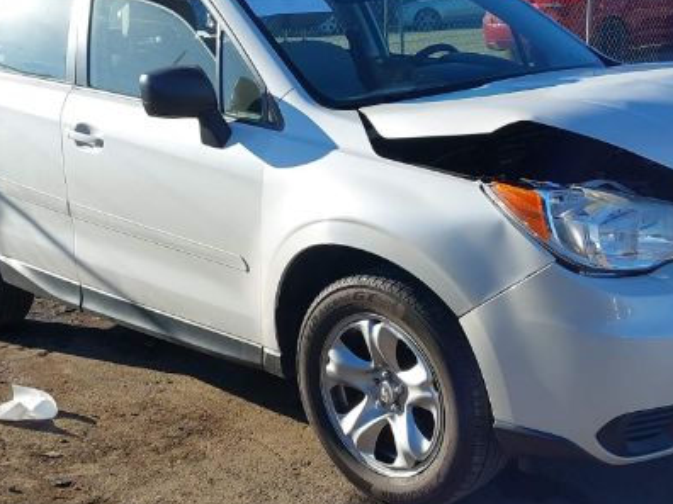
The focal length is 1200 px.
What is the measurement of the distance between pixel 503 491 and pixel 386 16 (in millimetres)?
1957

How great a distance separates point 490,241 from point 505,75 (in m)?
1.37

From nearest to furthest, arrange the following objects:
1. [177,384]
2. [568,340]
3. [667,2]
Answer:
[568,340]
[177,384]
[667,2]

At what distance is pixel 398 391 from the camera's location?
3861mm

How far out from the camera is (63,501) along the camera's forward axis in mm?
4235

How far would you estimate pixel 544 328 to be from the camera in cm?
341

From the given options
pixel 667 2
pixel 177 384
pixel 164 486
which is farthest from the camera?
pixel 667 2

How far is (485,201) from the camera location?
353cm

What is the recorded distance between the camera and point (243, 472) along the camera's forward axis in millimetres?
4363

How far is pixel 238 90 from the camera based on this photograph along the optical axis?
435cm

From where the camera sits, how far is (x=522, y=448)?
3.56 m

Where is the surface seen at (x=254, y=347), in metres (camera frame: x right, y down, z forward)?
(-0.30, 0.35, 4.36)

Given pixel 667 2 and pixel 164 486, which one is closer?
pixel 164 486

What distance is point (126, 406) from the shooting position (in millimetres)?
5085

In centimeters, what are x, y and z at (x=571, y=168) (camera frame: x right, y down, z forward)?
(71, -25, 362)

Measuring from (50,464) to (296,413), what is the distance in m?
0.99

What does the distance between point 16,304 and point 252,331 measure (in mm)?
2111

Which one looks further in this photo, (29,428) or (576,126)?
(29,428)

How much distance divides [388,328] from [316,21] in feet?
4.42

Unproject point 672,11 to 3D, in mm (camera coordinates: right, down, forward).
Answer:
(4789, -3443, 17022)

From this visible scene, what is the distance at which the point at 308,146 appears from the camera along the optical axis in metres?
4.04

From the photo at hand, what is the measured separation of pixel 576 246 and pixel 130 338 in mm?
3142

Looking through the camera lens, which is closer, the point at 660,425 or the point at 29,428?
the point at 660,425
